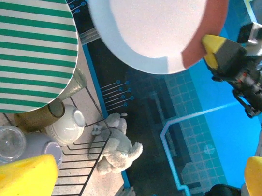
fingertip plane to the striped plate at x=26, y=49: 23.1 cm
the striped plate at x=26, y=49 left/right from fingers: left: 20.0 cm
